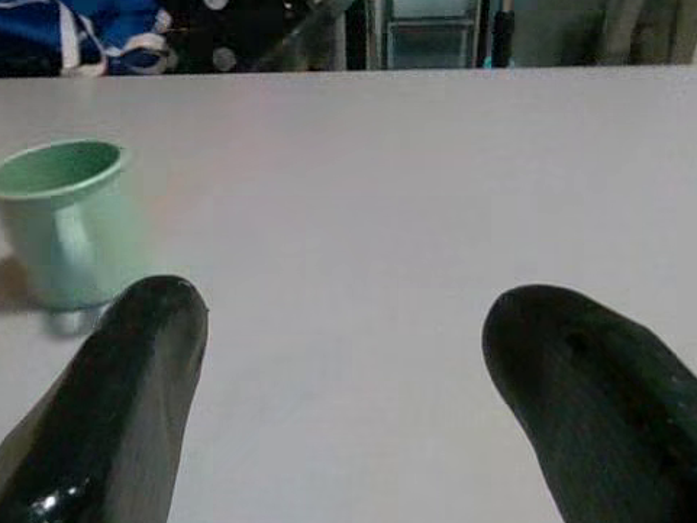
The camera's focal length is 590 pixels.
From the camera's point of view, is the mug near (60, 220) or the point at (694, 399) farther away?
It would be the mug near (60, 220).
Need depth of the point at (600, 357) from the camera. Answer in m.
Its depth is about 0.076 m.
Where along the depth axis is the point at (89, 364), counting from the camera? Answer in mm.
That's 68 mm.
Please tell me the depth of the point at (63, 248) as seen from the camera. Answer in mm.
The depth is 300 mm.
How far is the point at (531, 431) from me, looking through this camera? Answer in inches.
Approximately 3.8 in.
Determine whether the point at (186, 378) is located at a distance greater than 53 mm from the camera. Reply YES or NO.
YES.
